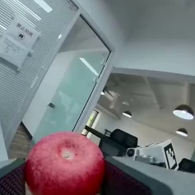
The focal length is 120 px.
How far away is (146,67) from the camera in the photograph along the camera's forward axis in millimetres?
1981

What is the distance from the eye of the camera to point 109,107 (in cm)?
553.0

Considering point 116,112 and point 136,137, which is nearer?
point 136,137

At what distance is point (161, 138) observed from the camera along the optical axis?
5189 millimetres

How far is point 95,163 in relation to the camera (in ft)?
0.27

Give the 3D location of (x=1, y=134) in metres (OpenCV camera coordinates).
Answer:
(-0.607, 0.246, 0.626)

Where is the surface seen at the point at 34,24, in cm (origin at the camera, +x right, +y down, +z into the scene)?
(-66.3, -83.7, 115.2)

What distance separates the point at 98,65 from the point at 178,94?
311.9cm

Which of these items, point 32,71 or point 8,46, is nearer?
point 8,46

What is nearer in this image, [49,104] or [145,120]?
[49,104]

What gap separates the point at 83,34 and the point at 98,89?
3.172ft

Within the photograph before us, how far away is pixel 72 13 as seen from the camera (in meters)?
1.50

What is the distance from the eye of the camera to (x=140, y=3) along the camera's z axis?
2296mm

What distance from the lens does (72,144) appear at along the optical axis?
88mm

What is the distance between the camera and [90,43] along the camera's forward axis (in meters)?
2.15

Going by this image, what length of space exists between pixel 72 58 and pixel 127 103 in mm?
4014

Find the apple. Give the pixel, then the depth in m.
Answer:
(64, 167), 0.071 m

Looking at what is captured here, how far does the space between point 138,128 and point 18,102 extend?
18.067ft
